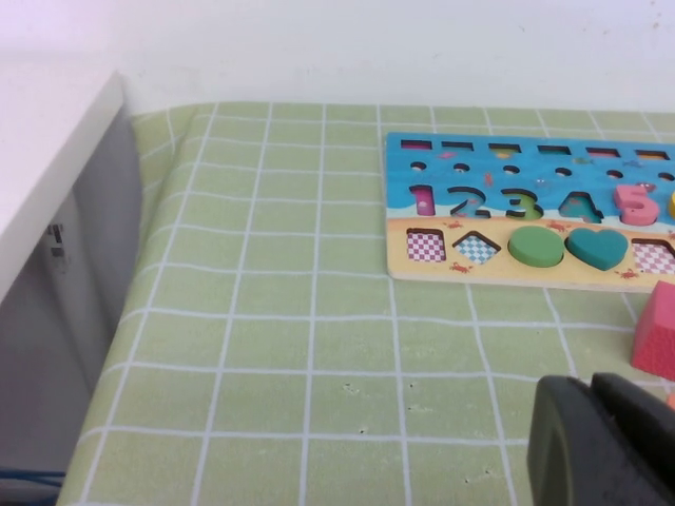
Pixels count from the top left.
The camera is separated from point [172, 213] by 46 centimeters.
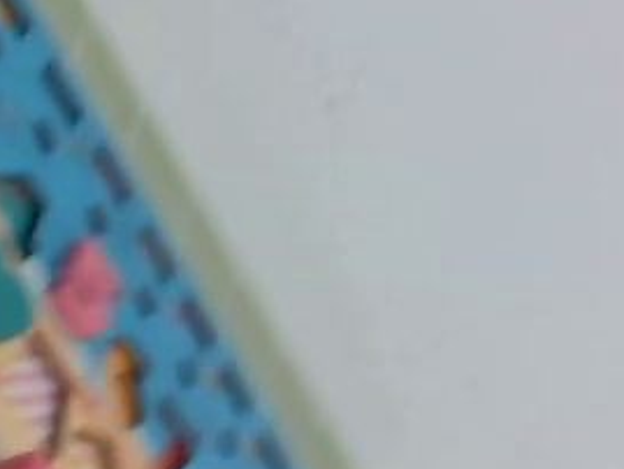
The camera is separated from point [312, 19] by 63 centimeters.
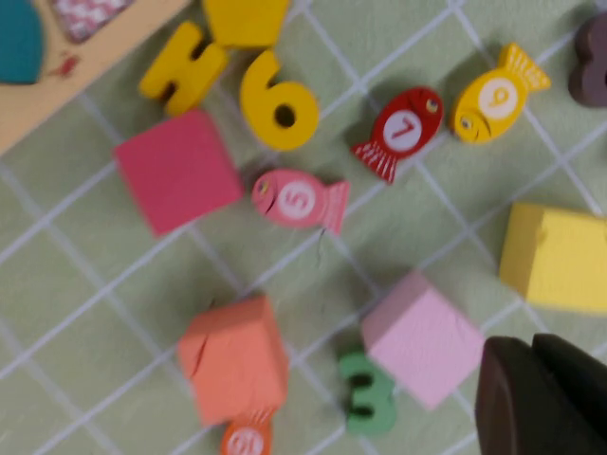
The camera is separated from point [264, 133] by 24 centimeters.
